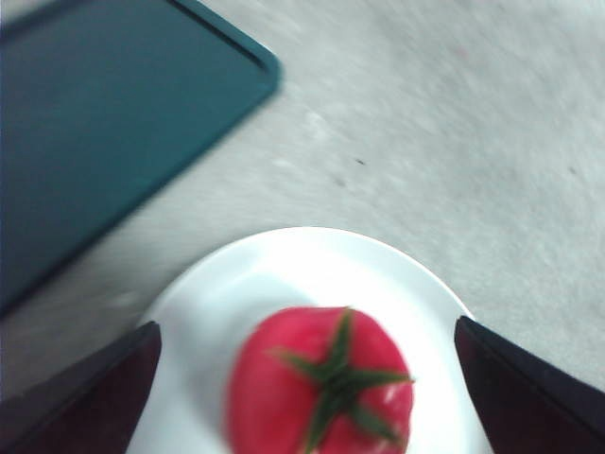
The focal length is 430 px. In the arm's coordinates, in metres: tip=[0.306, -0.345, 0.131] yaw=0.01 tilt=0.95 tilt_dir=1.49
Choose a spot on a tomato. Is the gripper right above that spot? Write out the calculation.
Tomato: pixel (322, 388)
Where the gripper would land: (299, 369)
Gap right in the image ≈ 0.008 m
Gap up in the image ≈ -0.006 m
Image right, in the arm's axes = (cos(yaw), sin(yaw)) = (cos(0.01), sin(0.01)) = (1.000, 0.010)
Image up, in the arm's axes = (-sin(yaw), cos(yaw)) = (-0.010, 1.000)
Move = gap right × image right + gap up × image up = 0.008 × (1.000, 0.010) + (-0.006) × (-0.010, 1.000) = (0.008, -0.006) m
Goal = tip + move = (0.306, -0.345) + (0.008, -0.006) = (0.314, -0.351) m
Length of the move = √(0.008² + (-0.006)²) = 0.010 m
Lined up (within 0.02 m)? 0.010 < 0.02, so yes
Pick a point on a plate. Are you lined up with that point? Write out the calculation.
Plate: pixel (217, 292)
Where the gripper would land: (299, 369)
Gap right in the image ≈ -0.038 m
Gap up in the image ≈ 0.053 m
Image right, in the arm's axes = (cos(yaw), sin(yaw)) = (cos(0.01), sin(0.01)) = (1.000, 0.010)
Image up, in the arm's axes = (-sin(yaw), cos(yaw)) = (-0.010, 1.000)
Move = gap right × image right + gap up × image up = -0.038 × (1.000, 0.010) + 0.053 × (-0.010, 1.000) = (-0.039, 0.053) m
Goal = tip + move = (0.306, -0.345) + (-0.039, 0.053) = (0.267, -0.292) m
Length of the move = √((-0.039)² + 0.053²) = 0.066 m
Lined up (within 0.02 m)? 0.066 ≥ 0.02, so no
